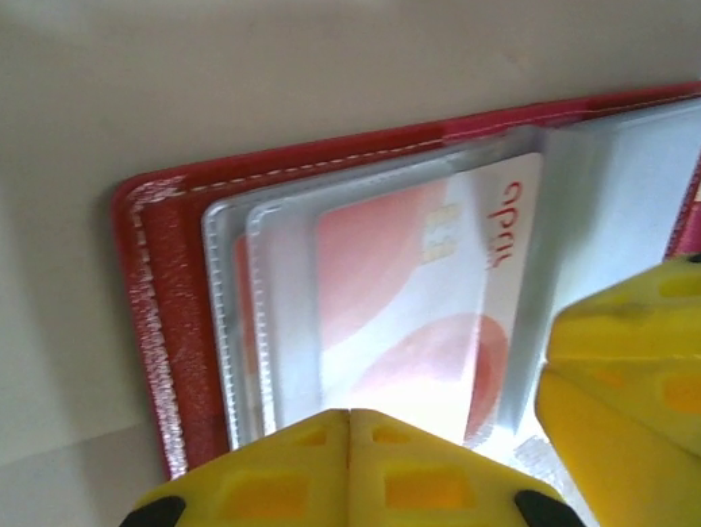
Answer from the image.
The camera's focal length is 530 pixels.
What's the depth to the spot at pixel (345, 354) in centimeters? Digits only.
10.5

Estimate the distance from the camera to the spot at pixel (630, 349). I need it in centimeters. Digits only.
11.4

Can you tell me which is farther away, the spot at pixel (269, 412) or the spot at pixel (634, 215)?
spot at pixel (634, 215)

Camera-to-spot at pixel (143, 468) range in centimeters? Digits only.
9.9

